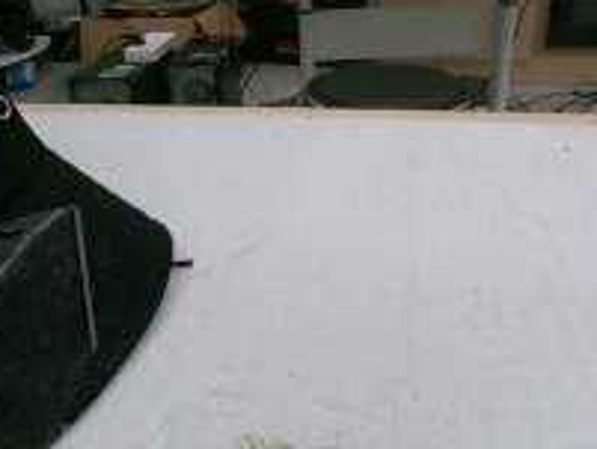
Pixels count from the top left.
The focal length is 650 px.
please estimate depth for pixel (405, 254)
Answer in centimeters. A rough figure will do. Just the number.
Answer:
28
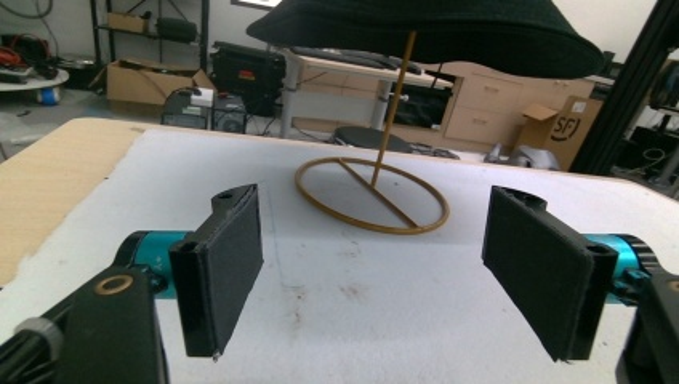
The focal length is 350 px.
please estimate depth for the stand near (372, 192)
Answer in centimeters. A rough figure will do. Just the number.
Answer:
36
